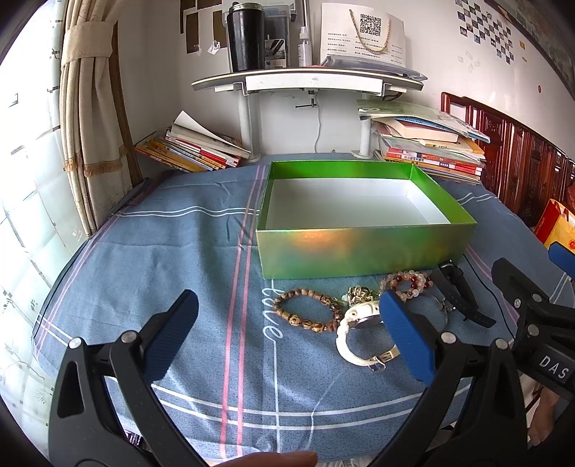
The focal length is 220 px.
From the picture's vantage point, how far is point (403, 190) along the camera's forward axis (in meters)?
0.395

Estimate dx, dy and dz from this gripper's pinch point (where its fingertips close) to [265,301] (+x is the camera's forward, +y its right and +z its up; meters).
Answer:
(0.102, -0.024, -0.045)

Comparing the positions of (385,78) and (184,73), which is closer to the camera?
(385,78)

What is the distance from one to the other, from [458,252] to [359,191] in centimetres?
21.9

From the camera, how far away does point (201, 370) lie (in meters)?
0.164

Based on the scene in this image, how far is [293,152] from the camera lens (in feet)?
2.231

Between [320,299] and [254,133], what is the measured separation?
57.2cm

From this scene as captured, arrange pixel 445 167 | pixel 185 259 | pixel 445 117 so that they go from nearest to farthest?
pixel 185 259 → pixel 445 117 → pixel 445 167

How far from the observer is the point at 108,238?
33.3cm

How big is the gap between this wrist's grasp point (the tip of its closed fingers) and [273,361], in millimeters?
99

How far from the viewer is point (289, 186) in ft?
1.308

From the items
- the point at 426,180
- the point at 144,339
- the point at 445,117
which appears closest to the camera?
the point at 144,339

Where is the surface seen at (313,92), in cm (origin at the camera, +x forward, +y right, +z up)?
(54.0, 7.6, 38.5)

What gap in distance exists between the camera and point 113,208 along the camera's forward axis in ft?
1.337

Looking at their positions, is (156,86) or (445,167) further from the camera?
(156,86)

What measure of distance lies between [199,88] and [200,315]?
388 mm

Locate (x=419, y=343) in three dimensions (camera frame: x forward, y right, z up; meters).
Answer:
(0.063, 0.049, -0.043)

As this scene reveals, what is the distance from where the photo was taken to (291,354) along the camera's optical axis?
0.181 metres

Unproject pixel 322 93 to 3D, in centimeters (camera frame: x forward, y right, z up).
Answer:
(56.2, 10.5, 40.0)

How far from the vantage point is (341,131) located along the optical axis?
636 mm

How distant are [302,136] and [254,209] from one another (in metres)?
0.378

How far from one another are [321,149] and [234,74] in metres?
0.415

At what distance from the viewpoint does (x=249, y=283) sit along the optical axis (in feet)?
0.836

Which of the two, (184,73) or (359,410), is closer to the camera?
(359,410)

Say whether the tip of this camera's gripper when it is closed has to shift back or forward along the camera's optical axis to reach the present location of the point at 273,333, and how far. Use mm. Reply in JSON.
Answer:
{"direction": "forward", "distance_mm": 70}

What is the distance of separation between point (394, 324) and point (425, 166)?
0.530 m

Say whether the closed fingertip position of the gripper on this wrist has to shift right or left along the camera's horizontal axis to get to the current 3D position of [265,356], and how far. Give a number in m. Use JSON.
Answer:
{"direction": "left", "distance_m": 0.020}
